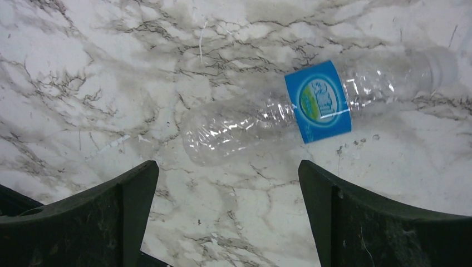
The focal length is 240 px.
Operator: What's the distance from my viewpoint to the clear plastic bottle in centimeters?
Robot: Close to 27.6 cm.
